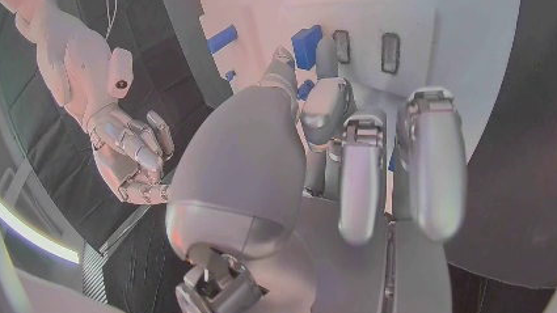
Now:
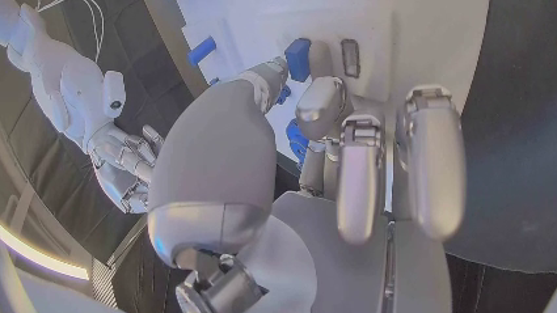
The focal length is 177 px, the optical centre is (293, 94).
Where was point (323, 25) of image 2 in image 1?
[364, 18]
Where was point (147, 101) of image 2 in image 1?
[153, 92]
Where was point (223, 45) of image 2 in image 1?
[245, 35]
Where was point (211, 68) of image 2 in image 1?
[228, 60]
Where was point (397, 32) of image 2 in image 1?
[437, 31]
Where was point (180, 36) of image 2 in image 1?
[196, 25]
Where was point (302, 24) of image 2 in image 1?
[341, 15]
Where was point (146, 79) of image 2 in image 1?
[153, 69]
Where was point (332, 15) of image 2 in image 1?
[375, 8]
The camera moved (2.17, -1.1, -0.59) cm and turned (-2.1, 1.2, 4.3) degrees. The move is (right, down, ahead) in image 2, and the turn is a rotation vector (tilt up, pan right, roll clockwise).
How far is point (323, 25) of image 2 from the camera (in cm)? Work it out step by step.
Match in image 1: (364, 18)
Lens distortion: too large to triangulate
Depth by eye ≈ 11.3 cm
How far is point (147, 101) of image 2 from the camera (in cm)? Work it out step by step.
Match in image 1: (153, 92)
Lens distortion: too large to triangulate
Depth by eye ≈ 89.1 cm
